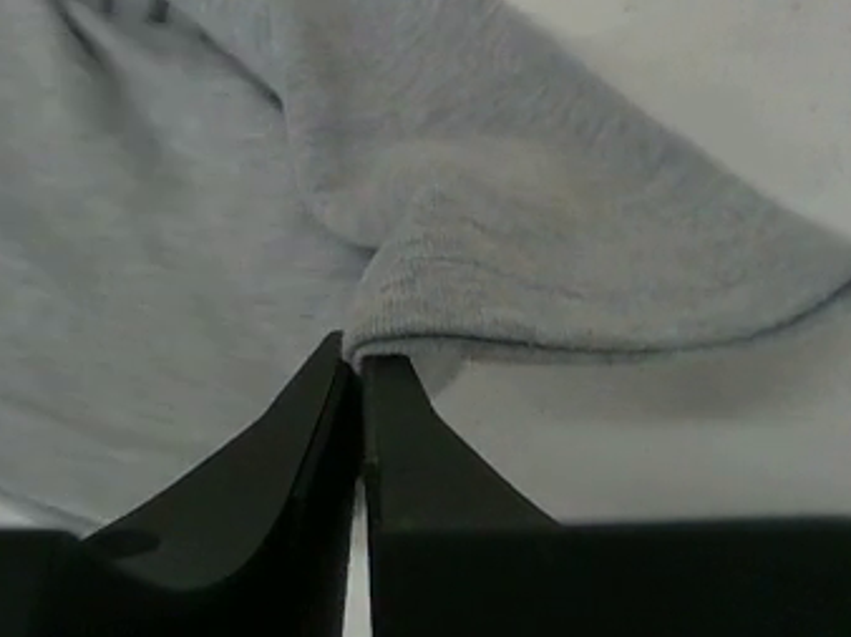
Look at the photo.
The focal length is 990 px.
Prompt: In the approach direction, what's the distance between the fingertips and the grey fabric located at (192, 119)?
Response: roughly 0.129 m

Prompt: Is the target, the grey fabric, left or right of where the fingers are?
Response: left

